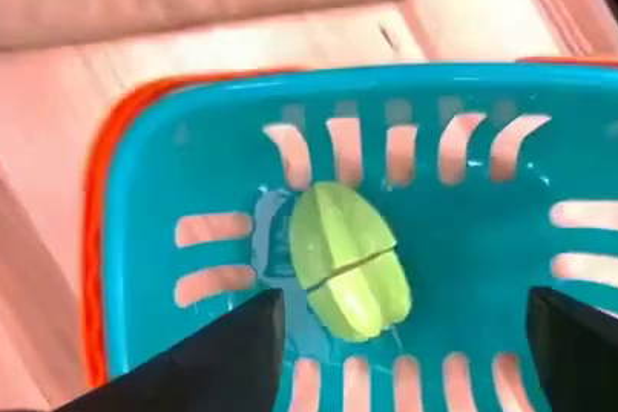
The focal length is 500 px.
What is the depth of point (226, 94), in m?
0.16
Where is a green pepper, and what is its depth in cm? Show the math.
Position in the image: (341, 236)
Edges: (312, 187), (380, 331)
Size in the image = √((380 − 312)² + (331 − 187)²) = 159 px
True size ≈ 7.2 cm
Depth = focal length × true size / size in the image = 500 × 7.2 / 159 = 22.6 cm
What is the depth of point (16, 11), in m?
0.24
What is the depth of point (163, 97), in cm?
16.1
